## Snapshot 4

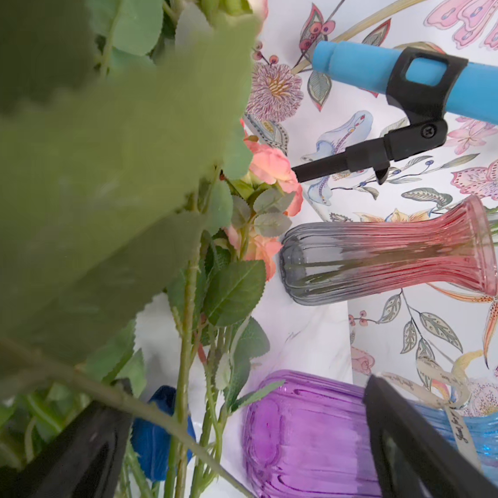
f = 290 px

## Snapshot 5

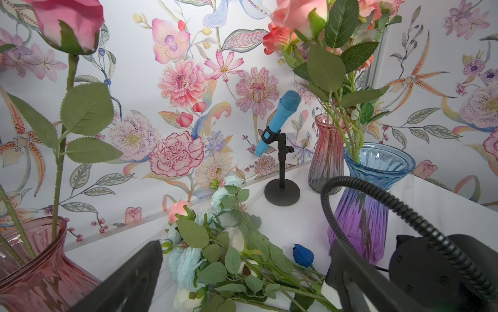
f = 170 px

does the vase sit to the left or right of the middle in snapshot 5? left
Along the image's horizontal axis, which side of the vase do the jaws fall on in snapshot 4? left
